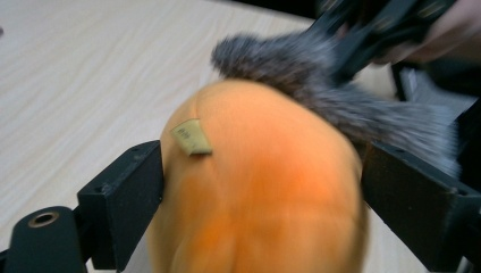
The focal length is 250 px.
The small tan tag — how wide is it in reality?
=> 0.011 m
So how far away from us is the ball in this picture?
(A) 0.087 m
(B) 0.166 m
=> (A) 0.087 m
